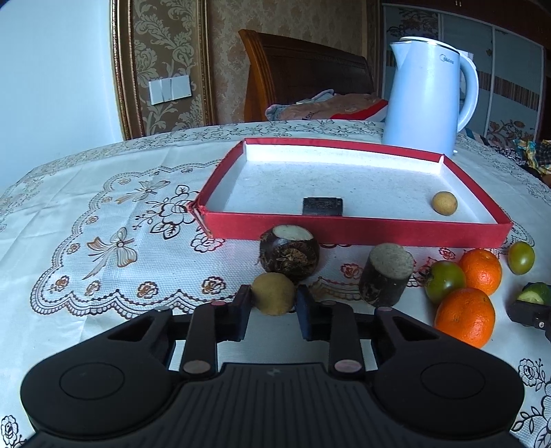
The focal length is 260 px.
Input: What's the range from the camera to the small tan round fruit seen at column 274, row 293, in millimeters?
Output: Somewhere near 143 millimeters.
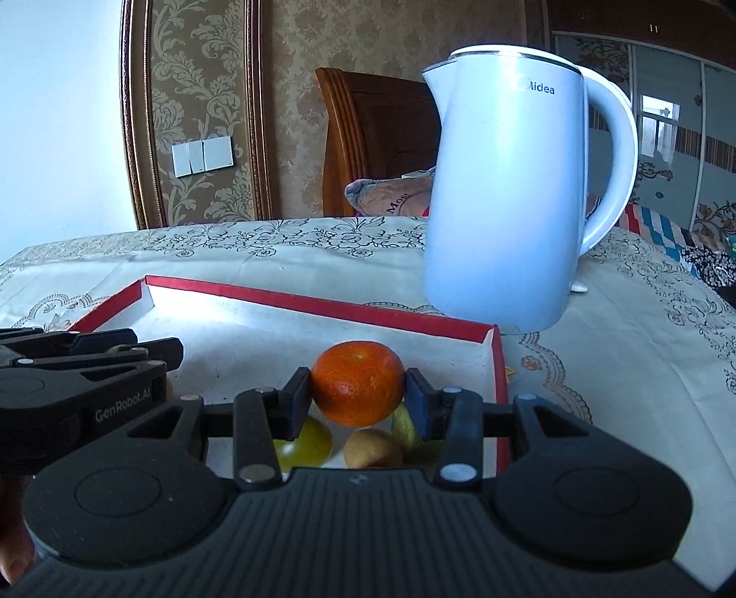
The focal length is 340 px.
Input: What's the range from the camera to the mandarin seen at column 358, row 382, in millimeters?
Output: Somewhere near 127 millimeters.
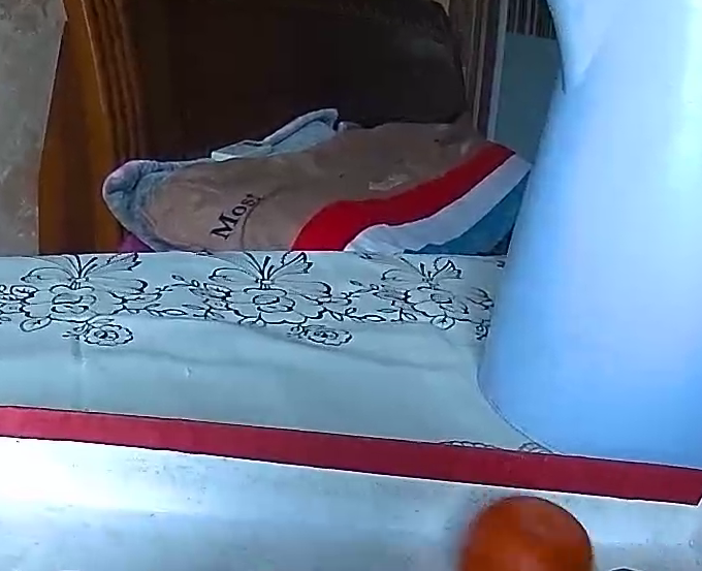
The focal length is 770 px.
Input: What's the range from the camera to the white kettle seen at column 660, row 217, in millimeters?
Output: Somewhere near 322 millimeters.
